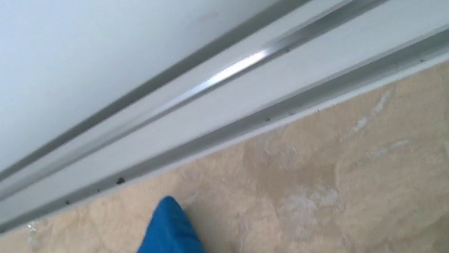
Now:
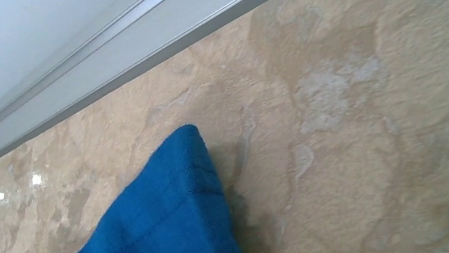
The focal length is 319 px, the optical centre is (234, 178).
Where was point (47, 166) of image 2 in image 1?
[66, 242]
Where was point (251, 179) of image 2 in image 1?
out of view
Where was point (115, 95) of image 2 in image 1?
[132, 189]
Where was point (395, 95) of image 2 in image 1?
[350, 219]
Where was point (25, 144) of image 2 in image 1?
[46, 220]
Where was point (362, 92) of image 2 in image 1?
[327, 214]
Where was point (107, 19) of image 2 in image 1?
[126, 120]
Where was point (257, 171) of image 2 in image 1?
out of view
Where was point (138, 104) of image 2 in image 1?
[152, 199]
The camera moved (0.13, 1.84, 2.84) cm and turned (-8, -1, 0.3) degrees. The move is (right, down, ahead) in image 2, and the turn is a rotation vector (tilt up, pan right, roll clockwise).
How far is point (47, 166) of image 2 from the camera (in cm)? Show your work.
Match in image 1: (66, 242)
Lens distortion: small
Corrected for the turn = (66, 242) rotated by (8, 1, -0.3) degrees = (76, 197)
Parallax in y = 197 − 166 = 31 px
Pixels from centre = 197 − 178 = 19 px
Depth = (focal length × move down − pixels from centre × move ahead) ÷ parallax = (319 × 1.84 − 19 × 2.84) ÷ 31 = (586.96 − 53.96) ÷ 31 = 533 ÷ 31 = 17.2 cm
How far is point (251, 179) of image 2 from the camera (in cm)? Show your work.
Match in image 1: out of view, so can't triangulate
Depth ≈ 9.6 cm
